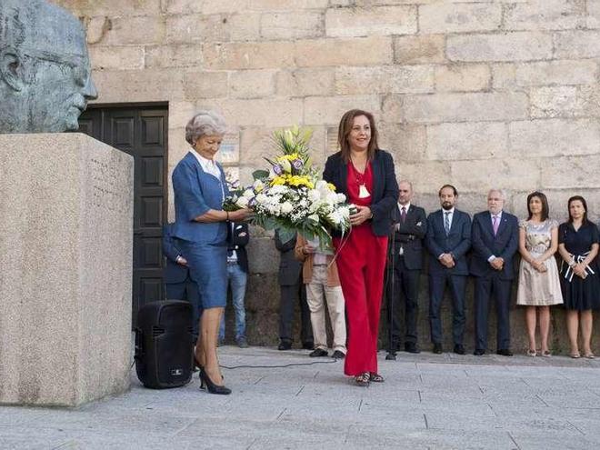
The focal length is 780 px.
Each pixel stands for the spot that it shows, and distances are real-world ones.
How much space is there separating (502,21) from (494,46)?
0.33m

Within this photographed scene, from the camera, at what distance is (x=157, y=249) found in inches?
395

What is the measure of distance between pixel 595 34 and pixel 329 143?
3.45 m

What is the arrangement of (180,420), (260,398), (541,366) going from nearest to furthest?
(180,420), (260,398), (541,366)

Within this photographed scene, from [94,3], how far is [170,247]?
3616 mm

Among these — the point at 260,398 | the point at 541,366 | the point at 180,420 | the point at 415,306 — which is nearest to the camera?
the point at 180,420

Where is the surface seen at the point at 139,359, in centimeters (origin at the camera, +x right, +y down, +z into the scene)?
(-110, 92, 532)

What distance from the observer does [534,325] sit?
357 inches

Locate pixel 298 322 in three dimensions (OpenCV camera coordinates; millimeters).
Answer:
(-17, 1196, 9563)

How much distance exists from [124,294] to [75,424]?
4.20ft

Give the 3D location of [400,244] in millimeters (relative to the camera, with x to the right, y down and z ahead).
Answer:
(1175, 223, 9116)

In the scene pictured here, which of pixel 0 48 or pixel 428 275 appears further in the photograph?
pixel 428 275

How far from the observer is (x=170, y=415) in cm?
421

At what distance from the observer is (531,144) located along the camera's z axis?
941 centimetres

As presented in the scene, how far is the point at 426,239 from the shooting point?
30.3ft

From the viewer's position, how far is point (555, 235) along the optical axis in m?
9.05

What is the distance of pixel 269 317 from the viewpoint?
9652 mm

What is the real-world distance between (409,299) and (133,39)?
4.83 m

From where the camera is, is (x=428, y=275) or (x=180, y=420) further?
(x=428, y=275)

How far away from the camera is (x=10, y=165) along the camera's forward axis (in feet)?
14.6

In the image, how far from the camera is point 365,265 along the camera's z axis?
19.2ft

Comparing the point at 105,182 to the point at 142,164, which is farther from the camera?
the point at 142,164

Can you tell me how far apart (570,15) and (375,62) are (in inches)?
94.1
